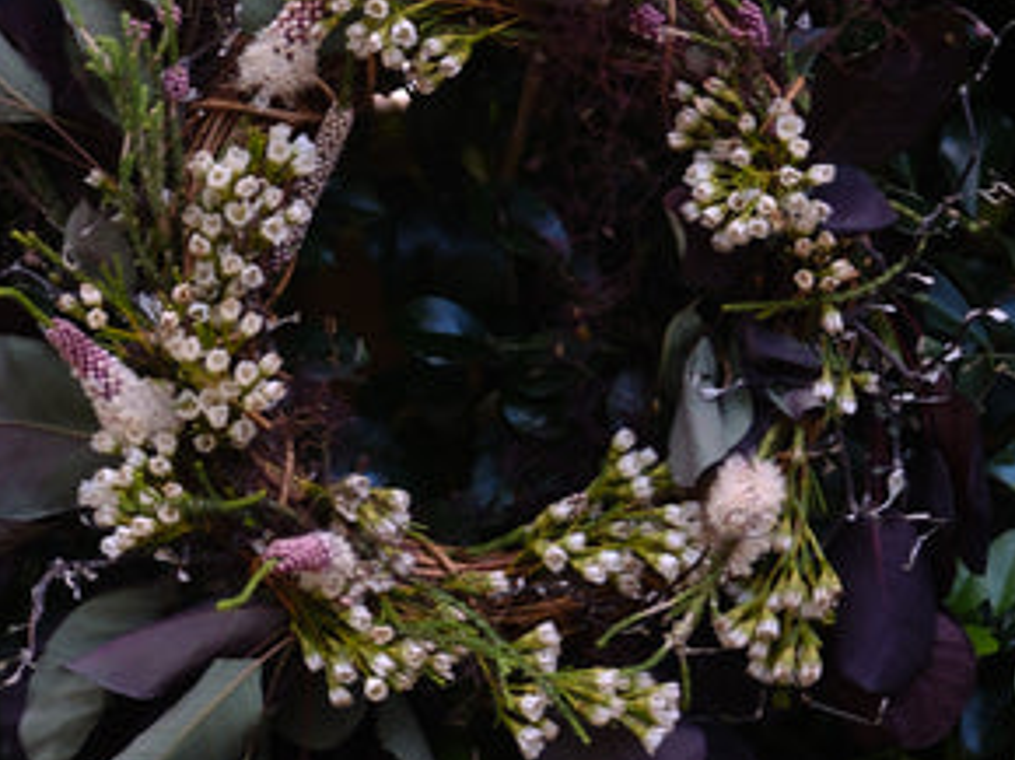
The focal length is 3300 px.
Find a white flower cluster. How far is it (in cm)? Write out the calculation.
Position in the image: (362, 597)
Edge pixels: (337, 485), (383, 698)
Size in the image = √((383 − 337)² + (698 − 485)²) = 218 px
Physical size ≈ 7.0 cm
Depth = focal length × physical size ÷ size in the image = 3300 × 7.0 ÷ 218 = 106.0 cm
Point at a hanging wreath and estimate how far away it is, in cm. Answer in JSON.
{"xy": [274, 425], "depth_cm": 108.9}
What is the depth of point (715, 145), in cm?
109.0
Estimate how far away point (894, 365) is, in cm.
110.4
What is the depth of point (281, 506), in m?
1.076
